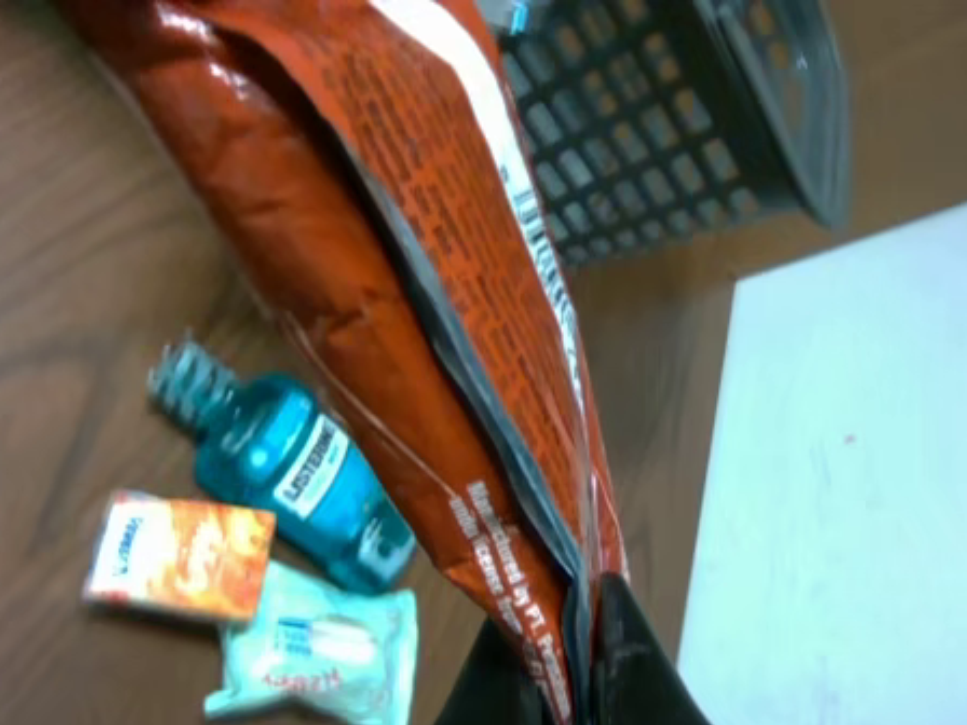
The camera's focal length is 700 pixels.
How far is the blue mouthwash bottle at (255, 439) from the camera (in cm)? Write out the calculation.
Actual size ≈ 17.5 cm
Endpoints: (155, 370), (414, 550)
Size in pixels = √((414 − 155)² + (550 − 370)²) = 315 px
Distance from the camera = focal length × actual size ÷ size in pixels = 700 × 17.5 ÷ 315 = 38.9 cm
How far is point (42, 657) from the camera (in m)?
0.303
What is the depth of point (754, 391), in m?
0.882
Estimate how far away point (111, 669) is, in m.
0.322
